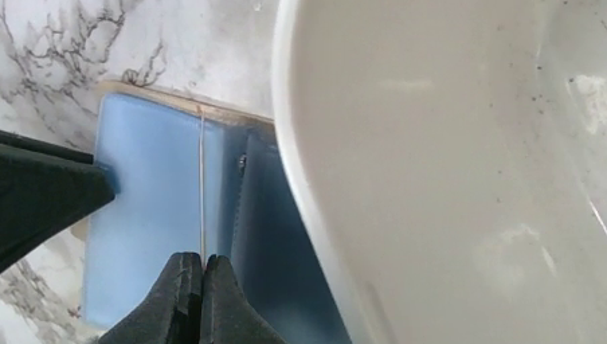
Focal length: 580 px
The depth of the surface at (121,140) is 0.21m.
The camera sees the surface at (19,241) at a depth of 0.19m.
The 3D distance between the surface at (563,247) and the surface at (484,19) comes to 0.05m.
